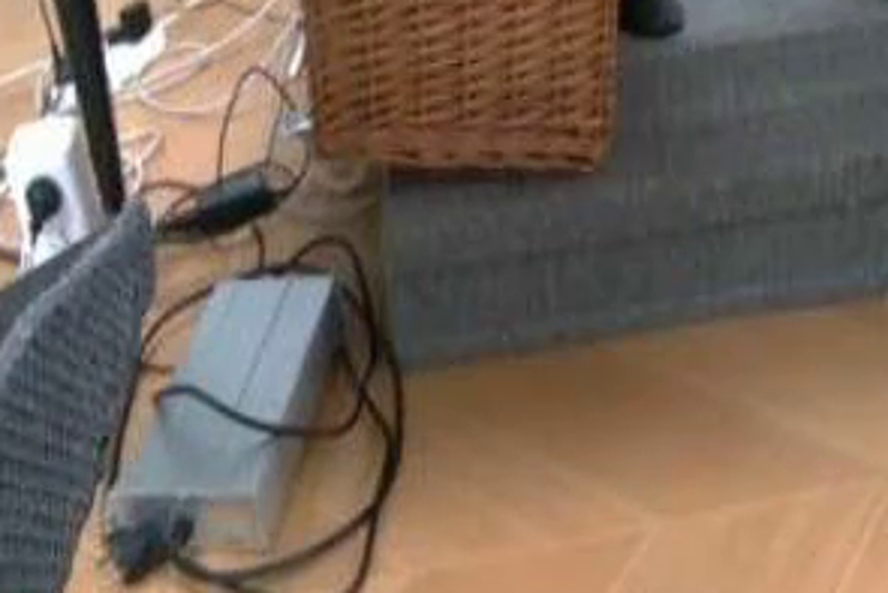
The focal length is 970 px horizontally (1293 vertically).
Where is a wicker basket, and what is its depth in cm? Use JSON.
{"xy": [462, 40], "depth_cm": 89.7}
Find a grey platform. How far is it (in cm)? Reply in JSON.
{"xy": [829, 142], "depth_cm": 93.3}
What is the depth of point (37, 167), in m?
1.040
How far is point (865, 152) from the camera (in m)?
0.912
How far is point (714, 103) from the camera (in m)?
1.021
